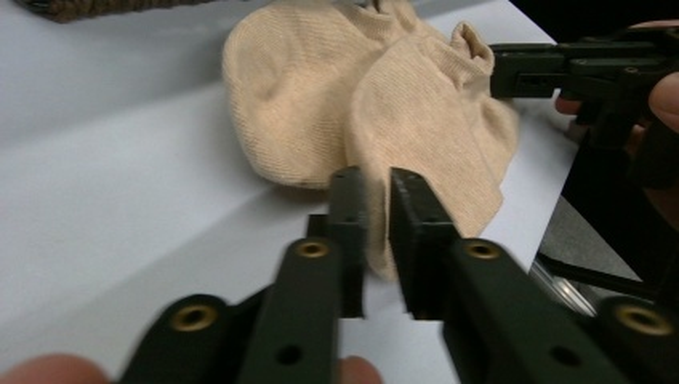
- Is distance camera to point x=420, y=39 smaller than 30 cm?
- Yes
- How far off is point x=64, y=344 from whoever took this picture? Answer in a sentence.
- In camera coordinates, point x=64, y=344 has a depth of 7.4 cm.
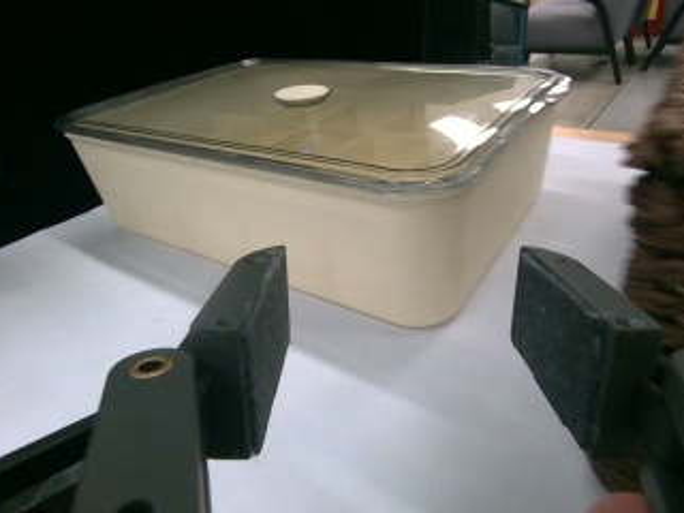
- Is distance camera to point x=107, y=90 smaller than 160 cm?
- Yes
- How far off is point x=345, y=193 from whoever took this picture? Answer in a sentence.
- In camera coordinates, point x=345, y=193 has a depth of 19.8 cm.
